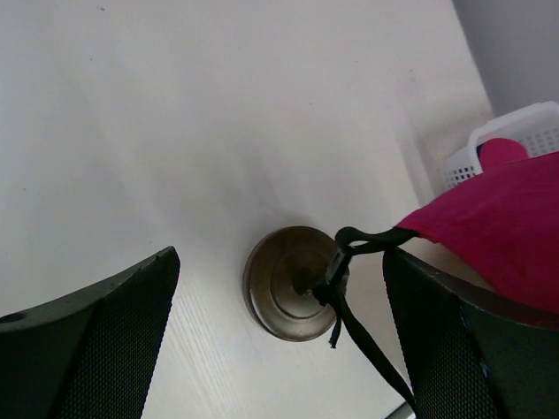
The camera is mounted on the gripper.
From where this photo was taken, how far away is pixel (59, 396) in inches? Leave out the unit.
2.8
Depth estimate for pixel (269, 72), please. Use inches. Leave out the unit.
19.9
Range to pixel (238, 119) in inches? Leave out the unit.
18.8
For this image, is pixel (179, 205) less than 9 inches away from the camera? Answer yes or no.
No.
